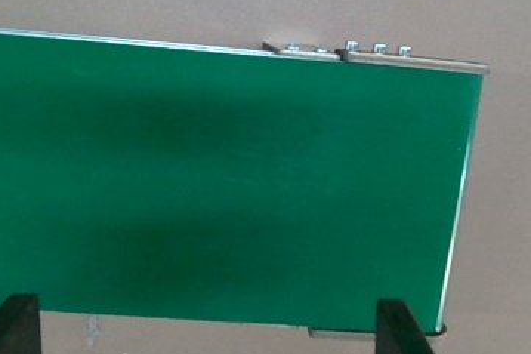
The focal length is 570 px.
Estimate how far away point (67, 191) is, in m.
0.299
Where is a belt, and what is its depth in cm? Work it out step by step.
Location: (113, 177)
Edges: (109, 314), (130, 40)
Apparent size = sqrt((130 - 109)**2 + (314 - 40)**2) = 275 px
Physical size ~ 14.9 cm
Depth = focal length * physical size / apparent size = 570 * 14.9 / 275 = 30.9 cm
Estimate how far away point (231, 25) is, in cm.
35.7
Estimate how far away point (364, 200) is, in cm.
30.9
